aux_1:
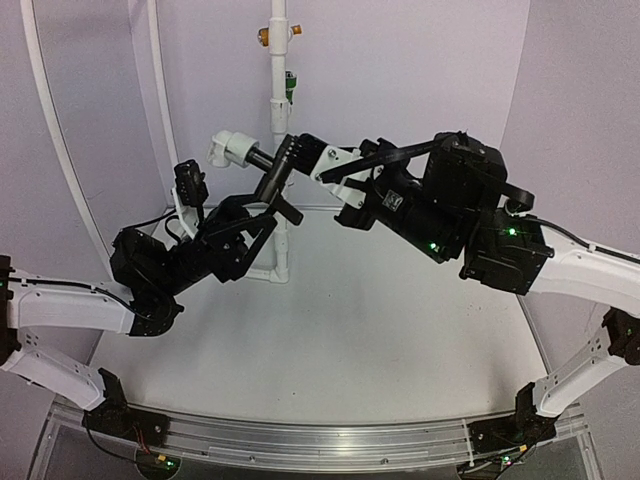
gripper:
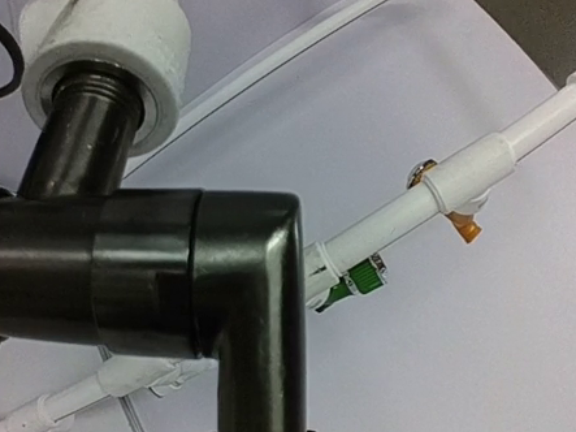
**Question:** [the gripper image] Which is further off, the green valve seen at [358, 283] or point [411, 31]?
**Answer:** point [411, 31]

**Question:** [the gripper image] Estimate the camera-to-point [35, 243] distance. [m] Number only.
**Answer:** 0.059

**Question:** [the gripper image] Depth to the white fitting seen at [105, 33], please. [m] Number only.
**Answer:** 0.078

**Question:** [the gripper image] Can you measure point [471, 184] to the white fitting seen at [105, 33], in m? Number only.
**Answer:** 0.263

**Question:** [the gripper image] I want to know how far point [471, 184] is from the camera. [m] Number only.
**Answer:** 0.287

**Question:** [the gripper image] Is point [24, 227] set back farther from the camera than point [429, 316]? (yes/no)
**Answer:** No

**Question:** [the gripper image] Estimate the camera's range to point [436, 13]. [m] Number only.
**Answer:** 0.754

